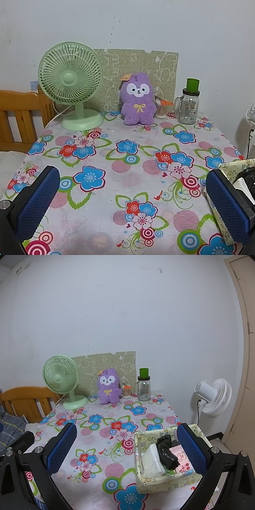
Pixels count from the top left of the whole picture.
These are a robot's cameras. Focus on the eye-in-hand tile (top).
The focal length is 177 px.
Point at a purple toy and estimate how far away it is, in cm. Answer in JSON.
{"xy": [138, 100], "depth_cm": 68.5}
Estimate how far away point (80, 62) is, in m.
0.509
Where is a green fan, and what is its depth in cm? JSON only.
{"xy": [71, 88], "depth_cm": 53.5}
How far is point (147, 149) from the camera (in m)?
0.550
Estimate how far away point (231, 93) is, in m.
0.830
